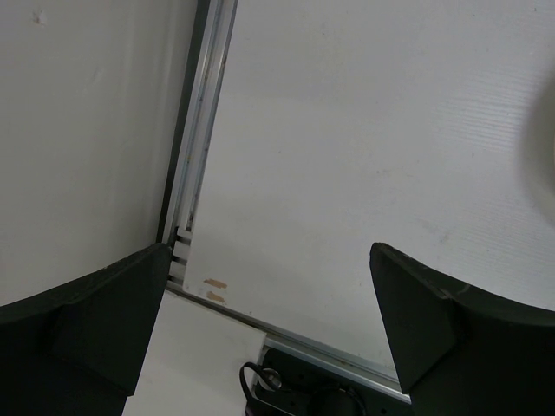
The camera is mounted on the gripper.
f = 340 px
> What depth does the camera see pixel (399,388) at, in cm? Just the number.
37.9
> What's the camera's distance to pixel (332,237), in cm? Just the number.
38.2
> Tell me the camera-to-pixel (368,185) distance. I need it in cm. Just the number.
36.3
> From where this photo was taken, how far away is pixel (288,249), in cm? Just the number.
39.8
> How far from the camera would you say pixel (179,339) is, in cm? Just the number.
45.3
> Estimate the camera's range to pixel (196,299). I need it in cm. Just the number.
44.6
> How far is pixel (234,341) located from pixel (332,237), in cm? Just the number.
18.4
